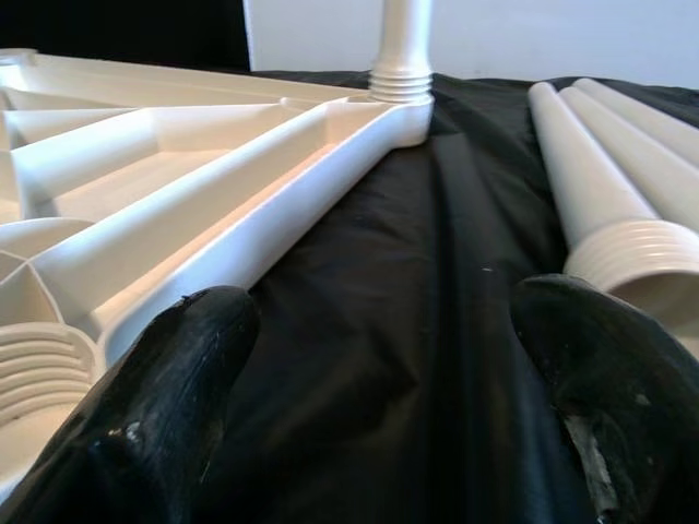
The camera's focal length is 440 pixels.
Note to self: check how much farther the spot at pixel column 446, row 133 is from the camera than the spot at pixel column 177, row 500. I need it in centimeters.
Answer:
32.4 cm
